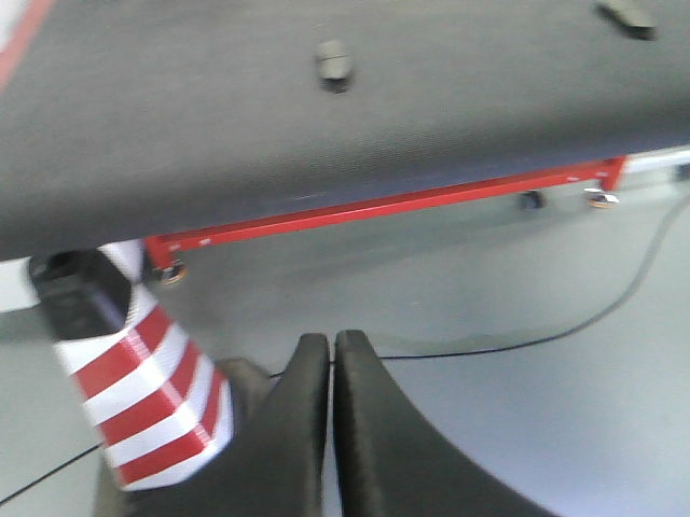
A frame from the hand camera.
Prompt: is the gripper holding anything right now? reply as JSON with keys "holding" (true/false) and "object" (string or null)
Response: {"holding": false, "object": null}

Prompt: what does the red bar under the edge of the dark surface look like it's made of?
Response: It looks like painted metal.

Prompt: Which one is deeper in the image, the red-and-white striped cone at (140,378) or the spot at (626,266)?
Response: The spot at (626,266)

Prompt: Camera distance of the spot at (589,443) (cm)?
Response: 112.3 centimetres

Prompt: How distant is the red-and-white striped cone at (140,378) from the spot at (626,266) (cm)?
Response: 126.8 centimetres

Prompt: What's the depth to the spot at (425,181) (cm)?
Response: 58.7 centimetres

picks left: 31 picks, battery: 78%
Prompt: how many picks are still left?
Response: 31 picks

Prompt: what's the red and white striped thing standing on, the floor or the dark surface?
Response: the floor

